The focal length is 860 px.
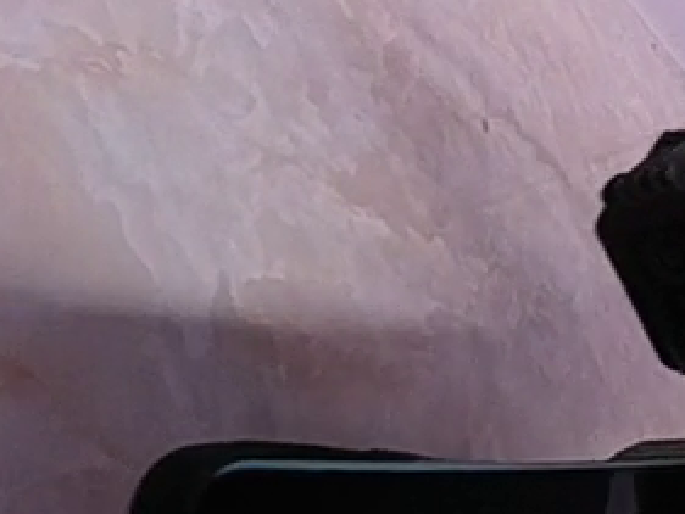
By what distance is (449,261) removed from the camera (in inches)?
10.55

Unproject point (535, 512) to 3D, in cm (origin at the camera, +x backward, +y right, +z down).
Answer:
(-14.7, 3.5, 4.6)

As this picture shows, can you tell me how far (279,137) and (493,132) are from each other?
131mm

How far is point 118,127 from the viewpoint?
0.578 ft

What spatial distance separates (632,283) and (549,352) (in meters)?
0.102

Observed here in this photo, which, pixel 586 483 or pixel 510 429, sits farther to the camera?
pixel 510 429

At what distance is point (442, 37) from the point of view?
31.5 centimetres

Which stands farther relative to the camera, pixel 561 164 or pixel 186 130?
pixel 561 164

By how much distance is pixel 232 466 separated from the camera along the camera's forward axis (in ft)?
0.378

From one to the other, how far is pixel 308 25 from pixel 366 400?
109 millimetres

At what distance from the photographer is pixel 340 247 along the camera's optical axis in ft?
0.738

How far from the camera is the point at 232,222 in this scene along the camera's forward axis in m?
0.195

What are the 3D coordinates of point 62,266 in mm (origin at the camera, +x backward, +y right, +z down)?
(-155, -52, 2)

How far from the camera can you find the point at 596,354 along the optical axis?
342 mm

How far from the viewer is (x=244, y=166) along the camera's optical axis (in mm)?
205

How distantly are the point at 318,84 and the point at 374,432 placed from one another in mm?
98

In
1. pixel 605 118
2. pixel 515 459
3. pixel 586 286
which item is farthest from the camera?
pixel 605 118

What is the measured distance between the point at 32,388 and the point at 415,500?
0.068 m

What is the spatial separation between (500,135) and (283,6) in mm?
123

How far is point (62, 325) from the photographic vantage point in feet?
0.495

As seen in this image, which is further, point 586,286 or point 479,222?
point 586,286

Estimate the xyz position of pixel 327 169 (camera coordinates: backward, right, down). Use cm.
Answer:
(-23.0, -0.4, -2.3)

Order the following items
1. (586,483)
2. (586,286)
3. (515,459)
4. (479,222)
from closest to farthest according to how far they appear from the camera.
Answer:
1. (586,483)
2. (515,459)
3. (479,222)
4. (586,286)
